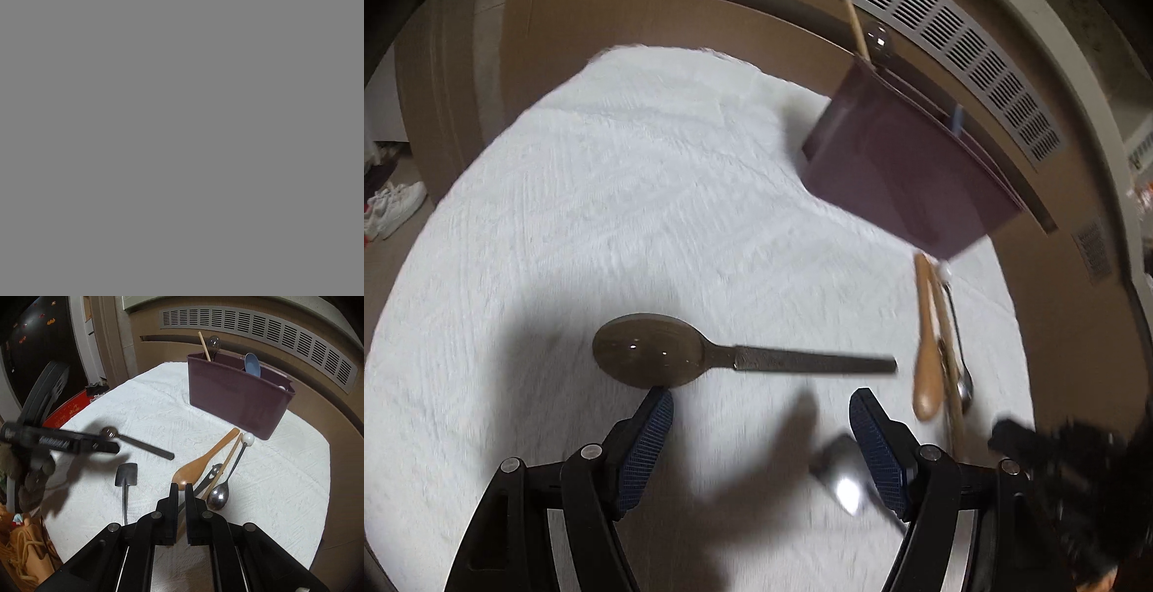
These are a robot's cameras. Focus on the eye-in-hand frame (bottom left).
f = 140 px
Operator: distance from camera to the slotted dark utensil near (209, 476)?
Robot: About 18.7 cm from the camera.
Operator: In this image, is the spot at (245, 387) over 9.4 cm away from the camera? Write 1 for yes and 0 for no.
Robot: 1
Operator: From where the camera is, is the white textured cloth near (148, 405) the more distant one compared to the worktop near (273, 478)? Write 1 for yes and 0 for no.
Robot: 1
